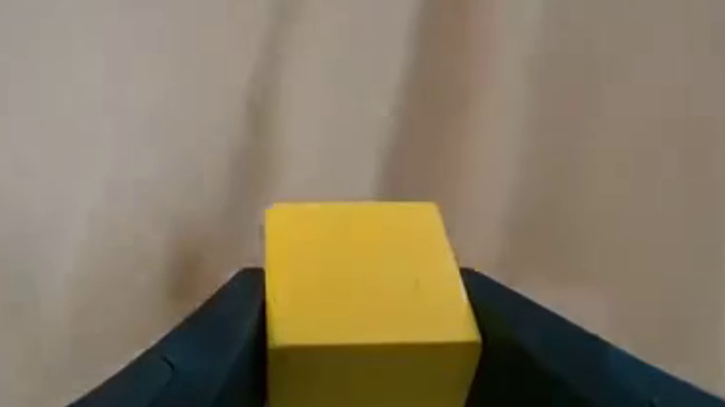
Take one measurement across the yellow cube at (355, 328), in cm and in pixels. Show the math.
Actual span ≈ 2.9 cm
Endpoints: (265, 331), (477, 326)
Span in pixels = √((477 − 265)² + (331 − 326)²) = 212 px
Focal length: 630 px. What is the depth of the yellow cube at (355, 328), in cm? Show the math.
Distance from the camera = focal length × actual span ÷ span in pixels = 630 × 2.9 ÷ 212 = 8.6 cm
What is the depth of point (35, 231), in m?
0.183
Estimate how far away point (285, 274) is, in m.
0.094
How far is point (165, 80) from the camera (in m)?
0.195
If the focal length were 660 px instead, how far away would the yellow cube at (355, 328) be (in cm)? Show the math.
Distance from the camera = focal length × actual span ÷ span in pixels = 660 × 2.9 ÷ 212 = 9.0 cm
